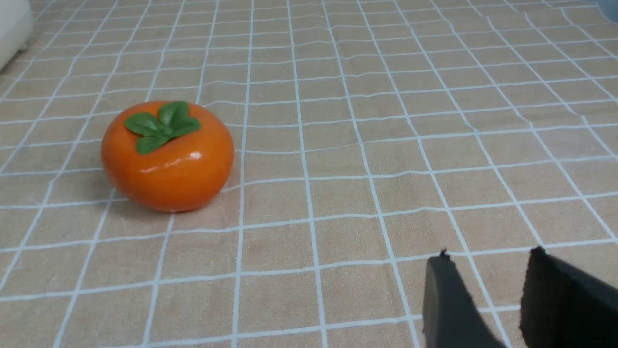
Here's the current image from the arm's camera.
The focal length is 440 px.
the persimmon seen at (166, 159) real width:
8.6 cm
